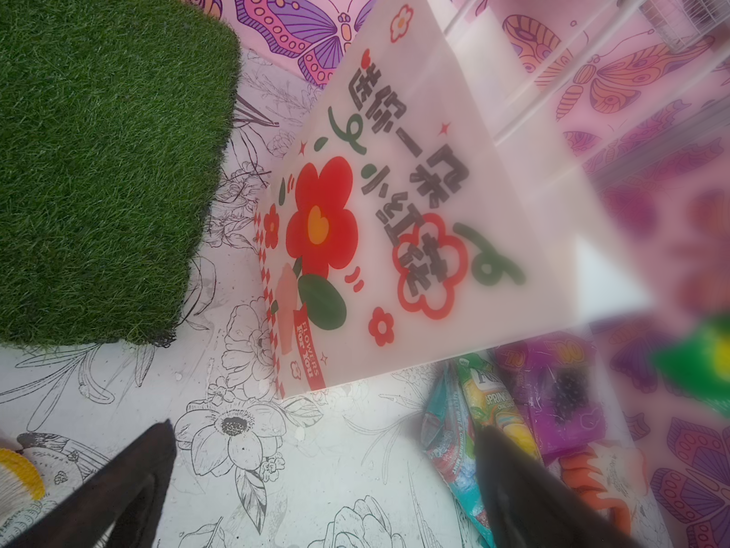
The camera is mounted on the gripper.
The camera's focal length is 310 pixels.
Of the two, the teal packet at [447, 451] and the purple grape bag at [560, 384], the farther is the purple grape bag.
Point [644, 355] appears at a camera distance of 75 centimetres.
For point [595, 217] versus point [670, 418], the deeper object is point [670, 418].
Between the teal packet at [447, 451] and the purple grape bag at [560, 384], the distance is 21 centimetres.
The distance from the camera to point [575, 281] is 13 centimetres.
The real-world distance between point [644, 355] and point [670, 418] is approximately 11 centimetres.
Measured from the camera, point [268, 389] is 30 centimetres away.
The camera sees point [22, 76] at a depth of 26 centimetres.
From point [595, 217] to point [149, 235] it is 36 centimetres.
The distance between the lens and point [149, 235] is 28 centimetres.
